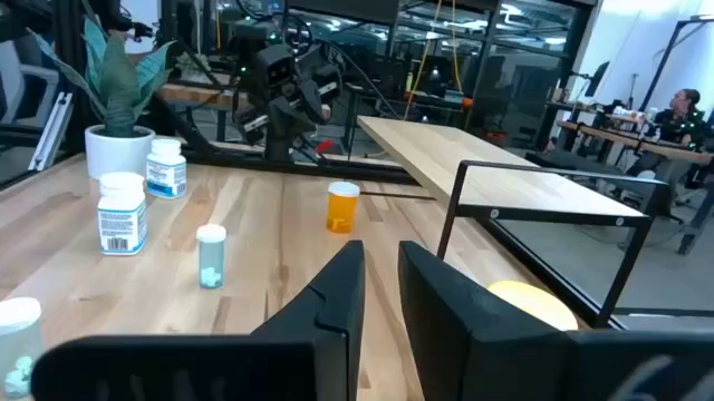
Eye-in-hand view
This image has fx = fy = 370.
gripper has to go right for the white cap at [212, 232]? no
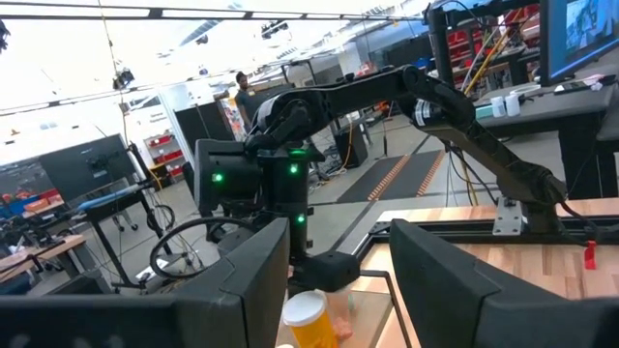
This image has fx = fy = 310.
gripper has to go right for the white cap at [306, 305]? no
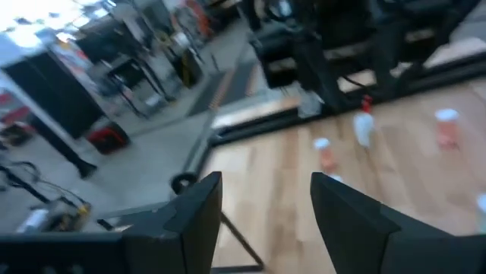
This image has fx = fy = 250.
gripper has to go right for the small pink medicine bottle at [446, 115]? yes
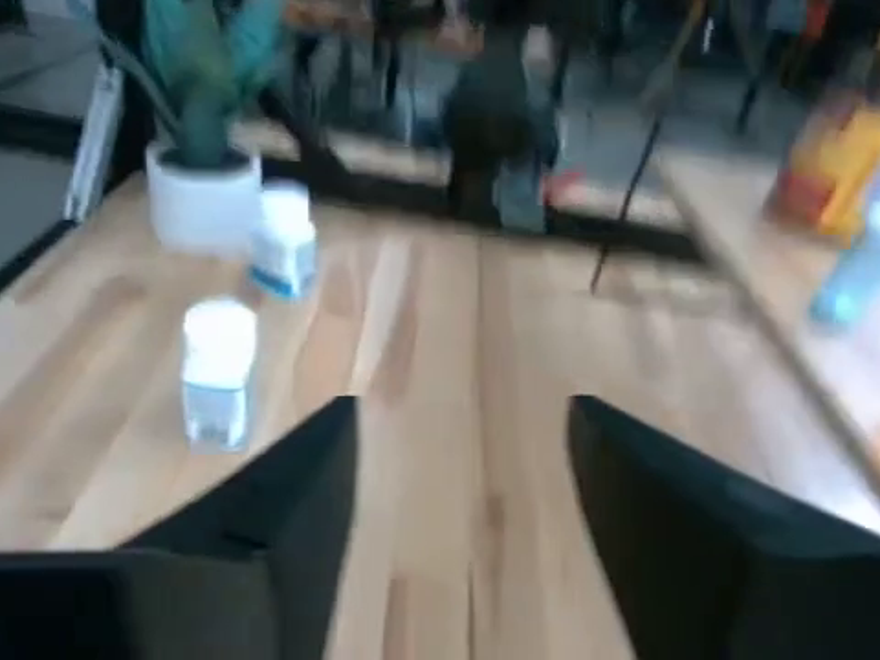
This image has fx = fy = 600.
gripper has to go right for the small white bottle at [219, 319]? no
